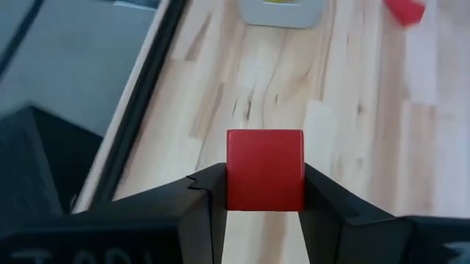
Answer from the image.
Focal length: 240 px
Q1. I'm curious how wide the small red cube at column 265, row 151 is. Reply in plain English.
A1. The small red cube at column 265, row 151: about 2.9 centimeters.

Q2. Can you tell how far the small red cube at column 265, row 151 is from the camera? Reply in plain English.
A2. About 9.0 centimeters from the camera.

